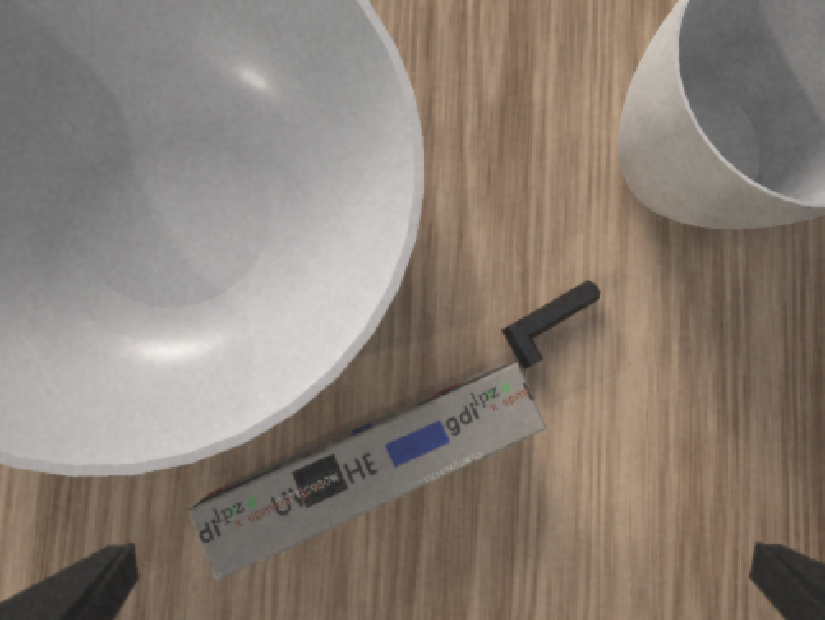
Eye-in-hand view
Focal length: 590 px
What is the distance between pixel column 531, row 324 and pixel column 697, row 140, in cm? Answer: 8.5 centimeters
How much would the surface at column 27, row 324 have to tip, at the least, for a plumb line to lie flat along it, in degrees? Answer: 46 deg
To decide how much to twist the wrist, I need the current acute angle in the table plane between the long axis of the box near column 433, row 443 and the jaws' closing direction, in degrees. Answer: 24 deg
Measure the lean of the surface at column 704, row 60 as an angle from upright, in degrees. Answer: 20 deg
